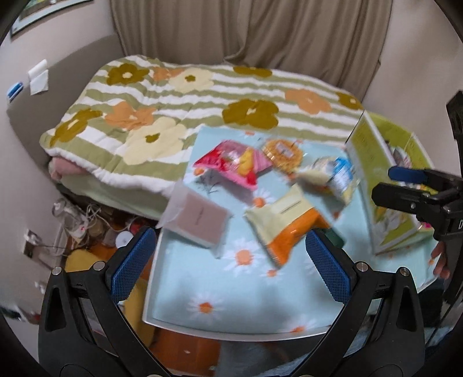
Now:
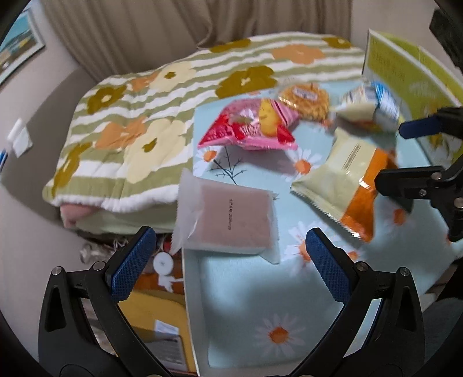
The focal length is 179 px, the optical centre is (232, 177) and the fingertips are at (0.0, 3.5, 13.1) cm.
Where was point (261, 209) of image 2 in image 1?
[219, 221]
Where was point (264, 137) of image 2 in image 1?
[238, 175]
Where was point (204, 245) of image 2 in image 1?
[178, 230]
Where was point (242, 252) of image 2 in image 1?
[200, 242]
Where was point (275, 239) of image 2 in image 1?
[222, 243]
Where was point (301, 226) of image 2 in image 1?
[242, 240]
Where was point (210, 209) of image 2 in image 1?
[188, 209]
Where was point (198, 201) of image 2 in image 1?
[182, 202]
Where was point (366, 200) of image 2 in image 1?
[287, 237]
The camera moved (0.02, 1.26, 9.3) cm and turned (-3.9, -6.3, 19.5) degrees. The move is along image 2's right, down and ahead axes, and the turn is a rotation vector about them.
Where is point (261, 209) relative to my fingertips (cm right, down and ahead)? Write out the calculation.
Same point in image 1: (219, 221)
Lens distortion: small
Corrected for the turn = (219, 221) rotated by (3.9, 6.3, -19.5) degrees = (252, 207)
Shift in x = 252 − 261 = -9 px, too small to triangulate
Estimated depth ≈ 17.0 cm
Right of the camera ≈ 2.9 cm
Down from the camera ≈ 3.1 cm
From the fingertips = (right, down, depth) − fingertips = (2.9, 3.1, 17.0) − (0.0, 3.5, 13.1) = (2.9, -0.4, 3.9) cm
Between the fingers? no
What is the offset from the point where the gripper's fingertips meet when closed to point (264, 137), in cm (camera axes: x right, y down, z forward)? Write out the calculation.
Same point in image 1: (238, 175)
Lens distortion: small
Corrected for the turn = (238, 175) rotated by (3.9, 6.3, -19.5) degrees = (254, 158)
Shift in y = 158 − 137 = 21 px
Pixels from centre = 158 − 177 = -19 px
Depth = (focal length × move down − pixels from centre × move ahead) / shift = (179 × 1.26 − (-19) × 9.3) / 21 = (225.54 − (-176.7)) / 21 = 402.24 / 21 = 19.2 cm
Right of the camera = (x − centre x) × depth / focal length = (264 − 232) × 19.2 / 179 = 3.4 cm
Down from the camera = (y − centre y) × depth / focal length = (137 − 177) × 19.2 / 179 = -4.3 cm
From the fingertips = (right, down, depth) − fingertips = (3.4, -4.3, 19.2) − (0.0, 3.5, 13.1) = (3.4, -7.8, 6.1) cm
Between the fingers? no
